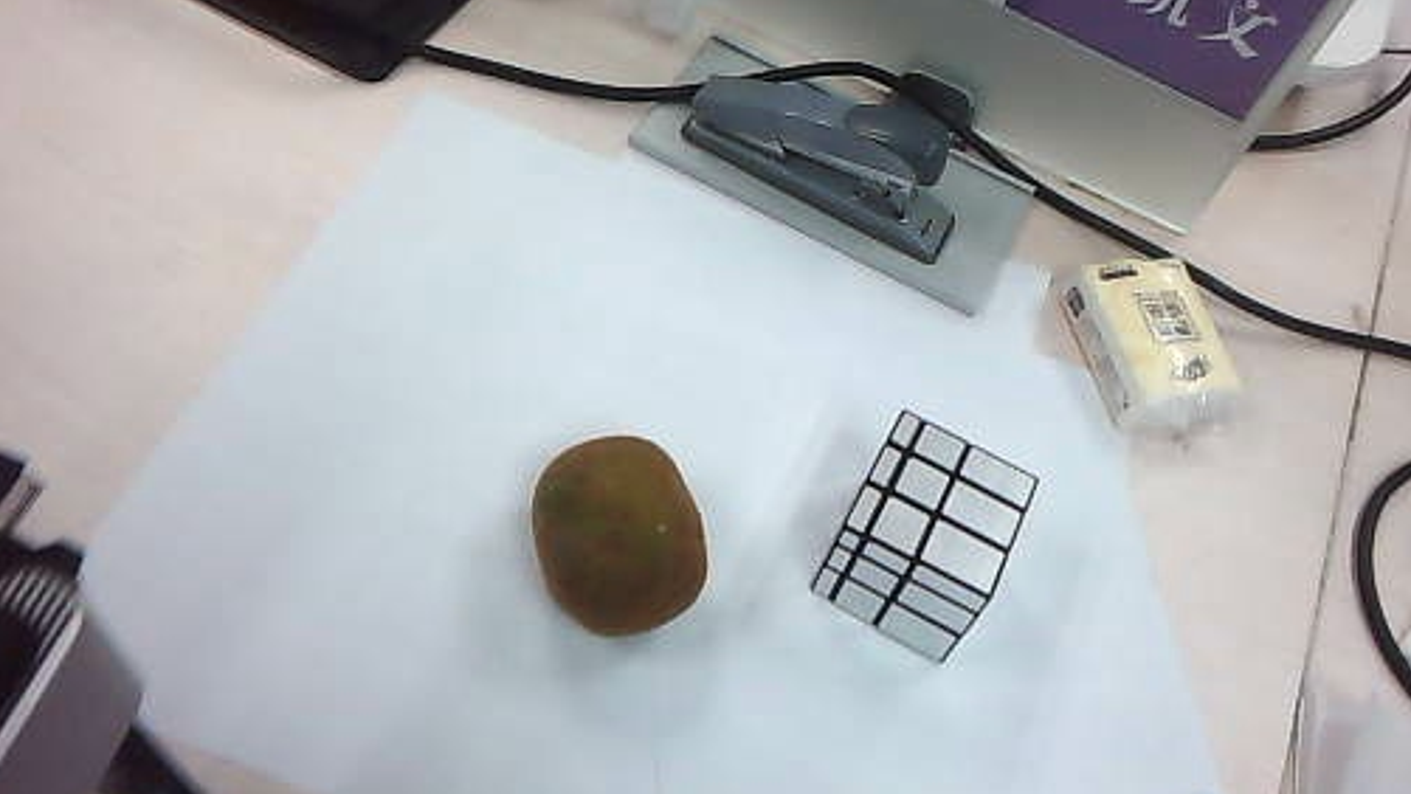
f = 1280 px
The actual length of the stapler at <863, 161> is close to eleven centimetres.
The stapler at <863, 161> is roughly five centimetres across.
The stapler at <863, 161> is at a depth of fifty-eight centimetres.
